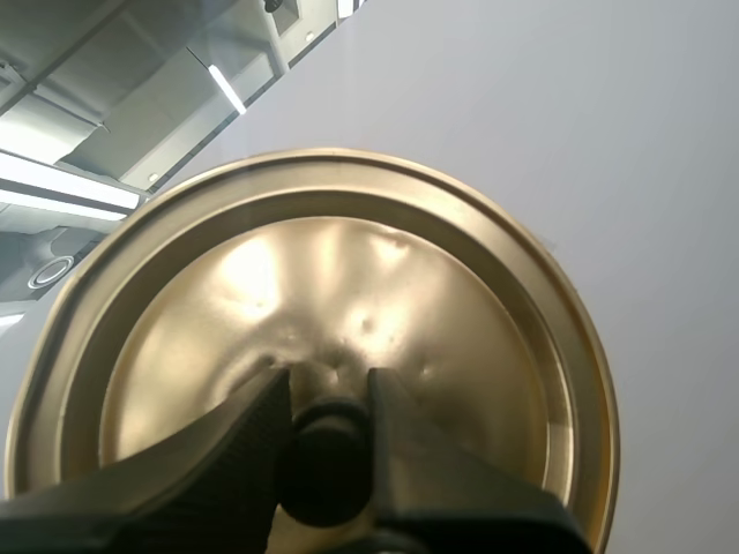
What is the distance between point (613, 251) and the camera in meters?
0.334

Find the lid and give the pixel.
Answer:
(348, 300)

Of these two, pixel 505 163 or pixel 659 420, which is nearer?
pixel 659 420

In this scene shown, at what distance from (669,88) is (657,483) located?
1.026 feet

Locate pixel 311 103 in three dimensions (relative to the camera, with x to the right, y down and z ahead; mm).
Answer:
(-58, -150, 388)

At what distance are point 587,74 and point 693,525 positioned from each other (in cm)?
34.7

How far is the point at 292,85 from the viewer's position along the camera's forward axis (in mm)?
395

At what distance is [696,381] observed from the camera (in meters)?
0.300

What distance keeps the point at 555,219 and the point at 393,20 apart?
0.782 feet

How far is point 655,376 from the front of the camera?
30.3 cm

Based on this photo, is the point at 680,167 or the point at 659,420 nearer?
the point at 659,420

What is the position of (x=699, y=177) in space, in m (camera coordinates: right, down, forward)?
(0.253, -0.078, 0.350)

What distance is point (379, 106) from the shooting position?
38.4 centimetres

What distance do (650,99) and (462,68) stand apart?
16.0 centimetres

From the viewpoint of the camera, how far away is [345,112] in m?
0.383

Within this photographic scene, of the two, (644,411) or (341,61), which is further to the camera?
(341,61)

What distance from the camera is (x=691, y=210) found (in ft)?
1.112

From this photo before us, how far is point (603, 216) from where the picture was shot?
34.5cm
